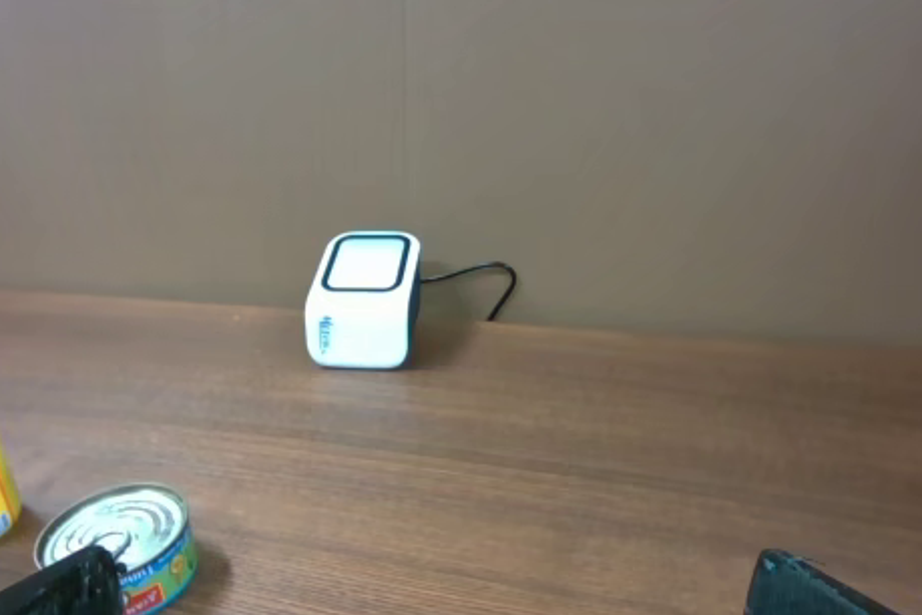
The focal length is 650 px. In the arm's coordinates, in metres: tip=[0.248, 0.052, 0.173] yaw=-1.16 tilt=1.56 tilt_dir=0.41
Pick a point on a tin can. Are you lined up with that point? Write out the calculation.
Tin can: pixel (129, 521)
Spot straight below the gripper: below the picture
Offset right in the picture ≈ -0.166 m
Offset up in the picture ≈ 0.195 m
Picture right, in the arm's axes = (cos(yaw), sin(yaw)) = (cos(-1.16), sin(-1.16)) = (0.399, -0.917)
Picture up, in the arm's axes = (-sin(yaw), cos(yaw)) = (0.917, 0.399)
Move = offset right * picture right + offset up * picture up = -0.166 * (0.399, -0.917) + 0.195 * (0.917, 0.399) = (0.113, 0.230) m
New position = tip + move = (0.248, 0.052) + (0.113, 0.230) = (0.361, 0.282) m
Distance to move = sqrt(0.113^2 + 0.230^2) = 0.256 m
Lined up (within 0.02 m)? 0.256 >= 0.02, so no
